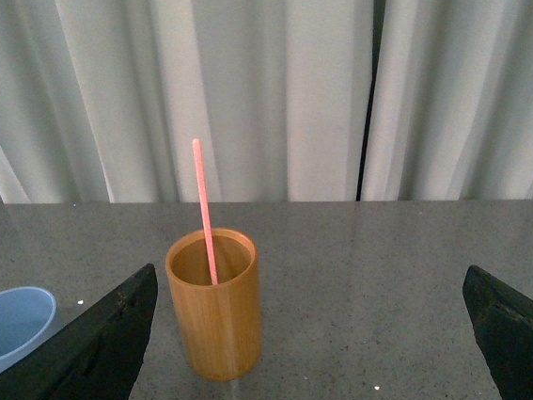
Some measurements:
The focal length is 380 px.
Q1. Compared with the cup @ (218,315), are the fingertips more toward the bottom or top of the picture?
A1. top

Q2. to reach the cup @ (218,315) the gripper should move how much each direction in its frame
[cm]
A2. left: 5.4 cm, then down: 17.9 cm, then forward: 14.4 cm

